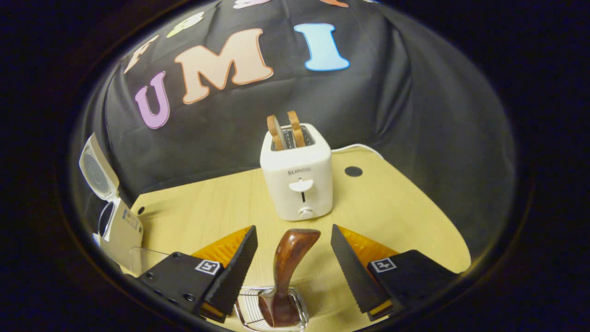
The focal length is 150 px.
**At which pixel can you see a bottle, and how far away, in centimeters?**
I can't spot any bottle.

